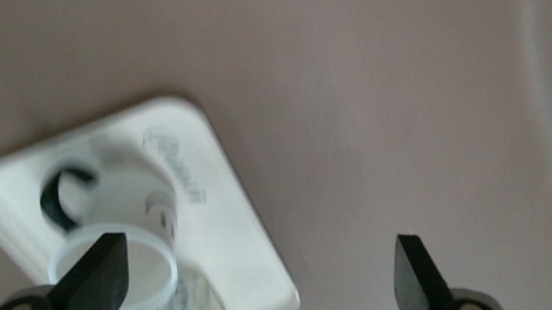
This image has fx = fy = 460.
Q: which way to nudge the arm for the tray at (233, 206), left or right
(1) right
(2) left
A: (2) left
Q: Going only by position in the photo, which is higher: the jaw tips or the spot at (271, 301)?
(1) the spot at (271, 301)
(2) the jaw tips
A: (2) the jaw tips
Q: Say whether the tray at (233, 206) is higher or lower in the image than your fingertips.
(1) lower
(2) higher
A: (2) higher
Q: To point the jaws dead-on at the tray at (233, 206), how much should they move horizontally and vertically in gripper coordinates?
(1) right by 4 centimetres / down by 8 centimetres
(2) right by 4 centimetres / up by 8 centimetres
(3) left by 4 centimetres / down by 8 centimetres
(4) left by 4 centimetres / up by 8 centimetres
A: (3) left by 4 centimetres / down by 8 centimetres
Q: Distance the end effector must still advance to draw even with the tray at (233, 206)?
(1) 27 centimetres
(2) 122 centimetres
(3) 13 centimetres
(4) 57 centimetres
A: (1) 27 centimetres
